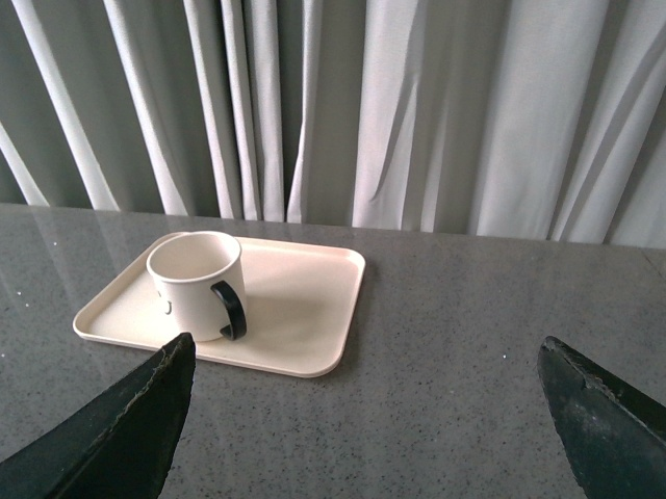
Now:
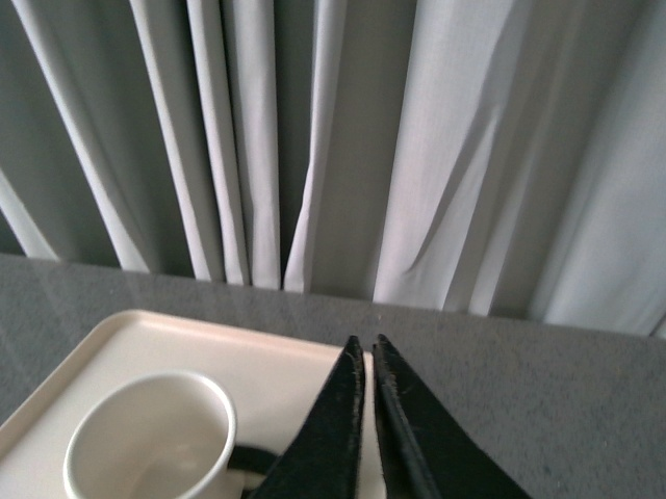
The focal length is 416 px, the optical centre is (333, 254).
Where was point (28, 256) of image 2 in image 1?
[95, 208]
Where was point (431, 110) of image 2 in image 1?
[377, 79]
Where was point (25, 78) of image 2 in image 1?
[106, 72]
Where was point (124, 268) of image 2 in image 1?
[168, 213]
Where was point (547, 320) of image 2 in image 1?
[477, 234]
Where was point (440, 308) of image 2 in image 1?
[399, 228]
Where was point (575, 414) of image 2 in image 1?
[484, 278]
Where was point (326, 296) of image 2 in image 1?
[318, 224]
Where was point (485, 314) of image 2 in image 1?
[431, 230]
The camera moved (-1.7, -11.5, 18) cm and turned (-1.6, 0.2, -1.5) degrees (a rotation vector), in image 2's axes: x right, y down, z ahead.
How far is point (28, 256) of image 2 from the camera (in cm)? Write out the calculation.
Same point in image 1: (95, 208)
Lens distortion: small
With the camera's turn undone = (95, 208) rotated by (1.6, -0.2, 1.5) degrees = (94, 190)
Parallax in x = 94 - 28 = 66 px
Pixels from centre = 94 - 333 = -239 px
Depth = (focal length · move right - pixels from centre · move ahead) / parallax = (416 · (-1.7) - (-239) · 18) / 66 = (-707.2 - (-4302)) / 66 = 3594.8 / 66 = 54.5 cm
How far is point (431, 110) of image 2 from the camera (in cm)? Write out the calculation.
Same point in image 1: (377, 79)
Lens distortion: small
With the camera's turn undone = (377, 79) rotated by (1.6, -0.2, 1.5) degrees = (381, 66)
Parallax in x = 381 - 431 = -50 px
Pixels from centre = 381 - 333 = 48 px
Depth = (focal length · move right - pixels from centre · move ahead) / parallax = (416 · (-1.7) - 48 · 18) / (-50) = (-707.2 - 864) / (-50) = -1571.2 / (-50) = 31.4 cm
